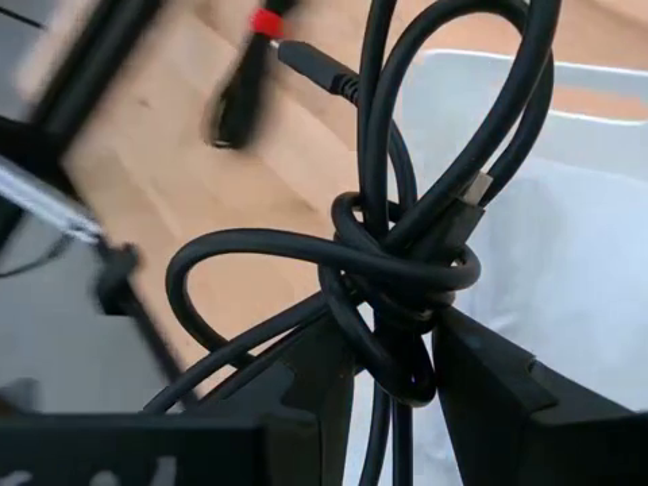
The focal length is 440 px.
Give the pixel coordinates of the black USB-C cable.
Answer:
(398,257)

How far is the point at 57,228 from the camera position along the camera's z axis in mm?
445

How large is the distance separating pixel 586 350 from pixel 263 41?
286 mm

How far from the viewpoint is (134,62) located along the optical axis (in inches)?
16.88

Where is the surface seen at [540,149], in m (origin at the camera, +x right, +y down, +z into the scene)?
(0.110, -0.047, 0.213)

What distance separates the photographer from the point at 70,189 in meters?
0.45

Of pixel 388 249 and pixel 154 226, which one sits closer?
pixel 388 249

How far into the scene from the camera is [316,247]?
0.09 metres

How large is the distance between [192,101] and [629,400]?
36.2cm

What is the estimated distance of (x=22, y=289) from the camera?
1.546 ft

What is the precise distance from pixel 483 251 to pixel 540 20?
152mm

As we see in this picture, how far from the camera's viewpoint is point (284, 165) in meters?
0.30

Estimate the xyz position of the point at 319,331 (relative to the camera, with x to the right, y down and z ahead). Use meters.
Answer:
(-0.001, 0.018, 0.087)

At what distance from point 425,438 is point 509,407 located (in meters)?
0.17

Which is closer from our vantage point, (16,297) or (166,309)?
(166,309)

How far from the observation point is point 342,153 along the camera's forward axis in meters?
0.28

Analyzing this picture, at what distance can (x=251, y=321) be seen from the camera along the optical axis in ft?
0.94

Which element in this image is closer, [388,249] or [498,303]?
[388,249]
